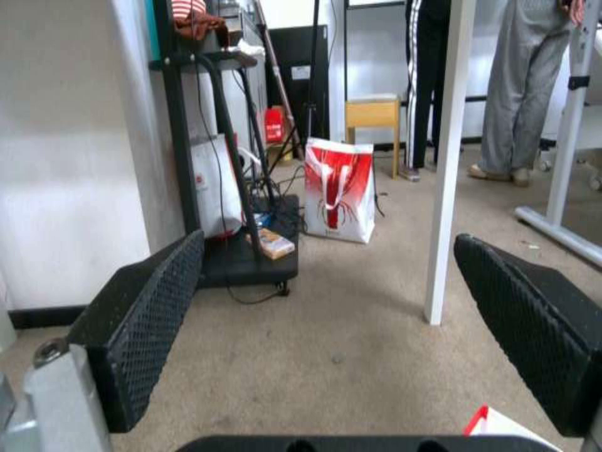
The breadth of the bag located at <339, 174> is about 0.29 m.
